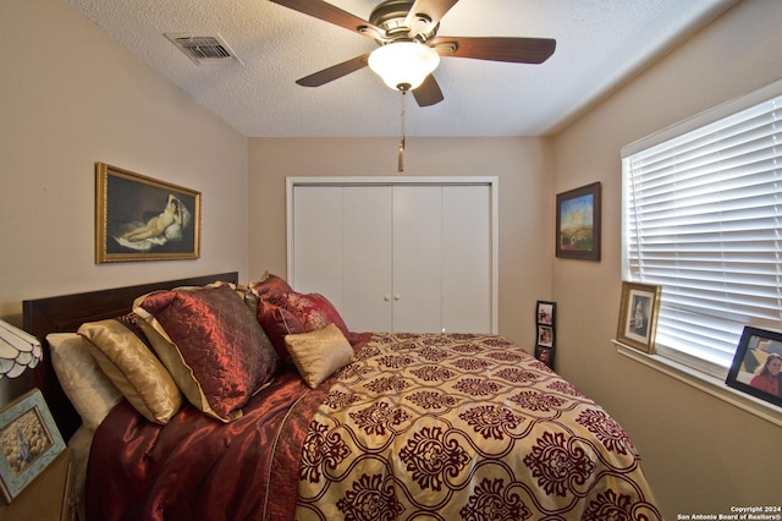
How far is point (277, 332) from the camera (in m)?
1.602
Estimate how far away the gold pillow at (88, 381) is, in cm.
112.1
